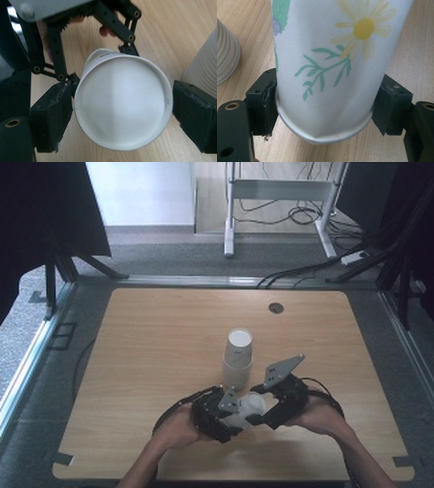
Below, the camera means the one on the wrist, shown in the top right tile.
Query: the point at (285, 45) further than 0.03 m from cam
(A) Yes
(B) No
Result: A
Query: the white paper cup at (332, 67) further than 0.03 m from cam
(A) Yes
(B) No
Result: A
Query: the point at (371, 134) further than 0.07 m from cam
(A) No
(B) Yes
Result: B
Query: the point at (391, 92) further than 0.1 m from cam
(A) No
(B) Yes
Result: A
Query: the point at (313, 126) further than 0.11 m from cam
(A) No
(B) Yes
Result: A
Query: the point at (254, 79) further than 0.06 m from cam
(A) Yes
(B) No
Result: A
